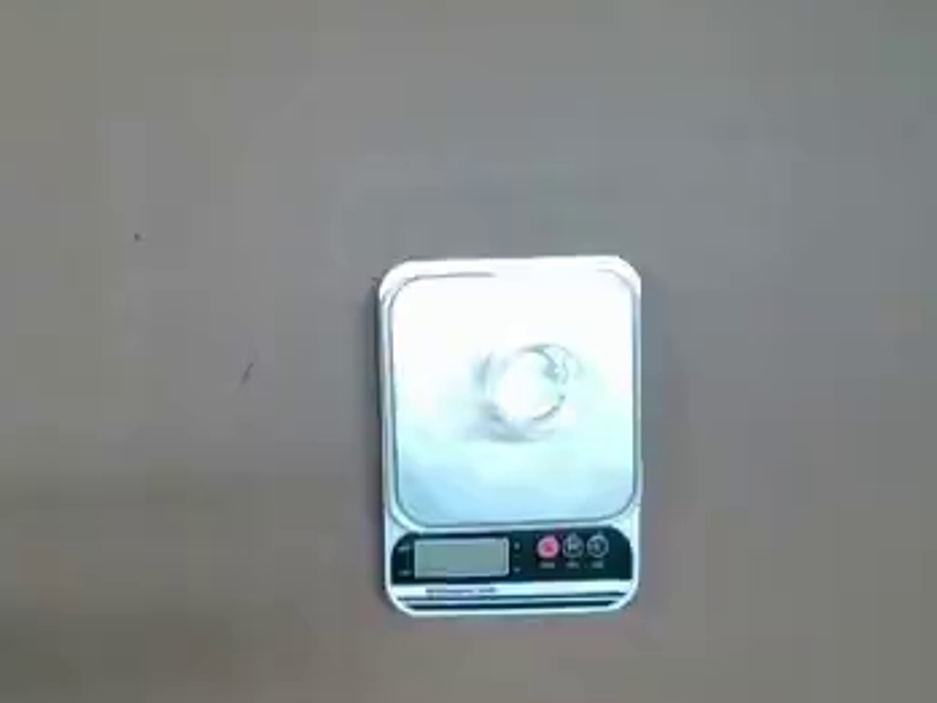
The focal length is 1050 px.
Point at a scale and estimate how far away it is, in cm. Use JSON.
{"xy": [512, 448], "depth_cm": 58.2}
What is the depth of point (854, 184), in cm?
59.1
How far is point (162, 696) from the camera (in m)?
0.633
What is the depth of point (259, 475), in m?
0.617
